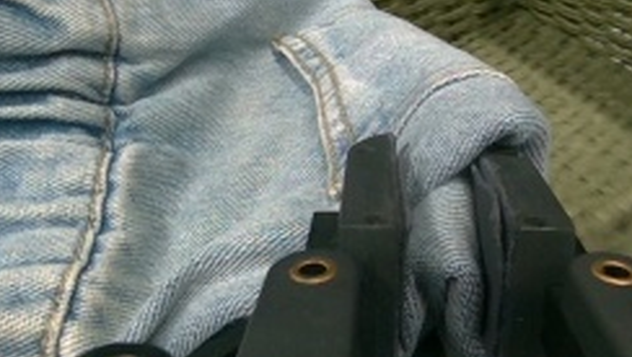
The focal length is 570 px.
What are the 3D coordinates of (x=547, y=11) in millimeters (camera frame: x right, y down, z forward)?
(169, -122, 389)

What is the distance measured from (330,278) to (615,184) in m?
0.276

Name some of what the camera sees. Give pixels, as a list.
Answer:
- denim garment (135, 169)

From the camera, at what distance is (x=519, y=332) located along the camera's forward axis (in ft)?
0.249

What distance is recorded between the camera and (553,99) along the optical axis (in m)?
0.348

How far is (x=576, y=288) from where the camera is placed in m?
0.065

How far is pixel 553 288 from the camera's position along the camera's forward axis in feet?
0.233

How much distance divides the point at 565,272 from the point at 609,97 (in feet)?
1.028

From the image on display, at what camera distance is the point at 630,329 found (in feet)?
0.186

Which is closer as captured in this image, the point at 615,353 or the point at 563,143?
the point at 615,353

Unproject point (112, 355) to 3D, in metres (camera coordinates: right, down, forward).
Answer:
(-0.022, 0.019, 0.065)

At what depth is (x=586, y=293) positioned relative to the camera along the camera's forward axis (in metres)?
0.063

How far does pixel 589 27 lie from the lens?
35.8cm

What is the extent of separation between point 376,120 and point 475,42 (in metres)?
0.308

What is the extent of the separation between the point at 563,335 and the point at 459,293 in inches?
0.79

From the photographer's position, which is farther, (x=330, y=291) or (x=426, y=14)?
(x=426, y=14)

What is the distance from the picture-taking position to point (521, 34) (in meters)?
0.402

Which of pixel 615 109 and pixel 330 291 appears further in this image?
pixel 615 109
